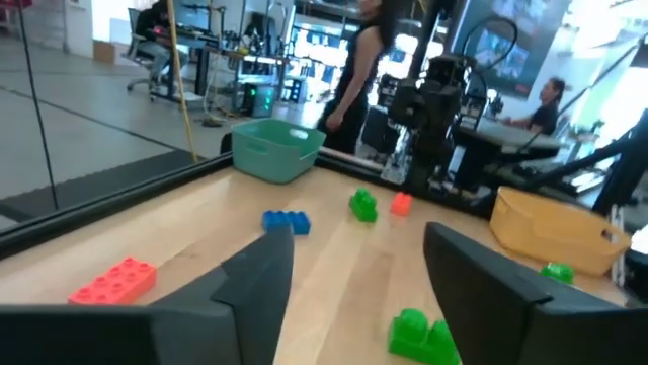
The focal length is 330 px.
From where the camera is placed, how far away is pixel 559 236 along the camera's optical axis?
649mm

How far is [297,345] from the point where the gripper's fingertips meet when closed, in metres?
0.22

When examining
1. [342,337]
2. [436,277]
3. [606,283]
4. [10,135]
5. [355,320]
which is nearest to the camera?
[436,277]

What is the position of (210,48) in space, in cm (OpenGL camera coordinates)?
(-140.4, 165.9, -392.7)

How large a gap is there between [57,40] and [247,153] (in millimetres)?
6063

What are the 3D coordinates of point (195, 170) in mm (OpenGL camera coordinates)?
(-219, 25, -548)

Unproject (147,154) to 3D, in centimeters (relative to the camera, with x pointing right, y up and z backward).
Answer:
(-151.5, 26.5, -275.4)

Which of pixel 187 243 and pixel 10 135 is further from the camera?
pixel 10 135

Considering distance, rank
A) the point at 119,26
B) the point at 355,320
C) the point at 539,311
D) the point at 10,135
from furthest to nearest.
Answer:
the point at 119,26 → the point at 10,135 → the point at 355,320 → the point at 539,311

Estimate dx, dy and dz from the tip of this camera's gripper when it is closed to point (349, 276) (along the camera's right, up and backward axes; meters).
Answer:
(0.018, -0.091, -0.292)

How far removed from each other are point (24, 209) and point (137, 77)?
388.9cm

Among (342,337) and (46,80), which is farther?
(46,80)

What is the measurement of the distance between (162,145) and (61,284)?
304.2 cm

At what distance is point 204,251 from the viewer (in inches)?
14.89

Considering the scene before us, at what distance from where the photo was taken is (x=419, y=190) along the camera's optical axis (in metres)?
0.73

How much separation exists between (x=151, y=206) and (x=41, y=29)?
6251 millimetres

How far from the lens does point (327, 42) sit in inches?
166.59

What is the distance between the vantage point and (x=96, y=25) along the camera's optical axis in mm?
4775

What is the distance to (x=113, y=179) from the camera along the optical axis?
2194mm

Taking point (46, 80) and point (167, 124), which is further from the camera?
point (46, 80)

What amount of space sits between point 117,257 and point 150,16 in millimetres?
4368

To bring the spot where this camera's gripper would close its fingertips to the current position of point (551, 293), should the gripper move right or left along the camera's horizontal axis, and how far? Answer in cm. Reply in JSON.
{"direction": "right", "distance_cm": 3.2}

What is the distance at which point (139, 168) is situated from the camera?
244.3 cm

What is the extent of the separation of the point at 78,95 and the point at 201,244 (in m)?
4.59

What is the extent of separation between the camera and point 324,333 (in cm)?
30.7

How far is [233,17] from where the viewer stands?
3908mm

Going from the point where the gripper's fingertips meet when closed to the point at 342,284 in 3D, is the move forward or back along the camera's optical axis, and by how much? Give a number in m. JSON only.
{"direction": "forward", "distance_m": 0.274}
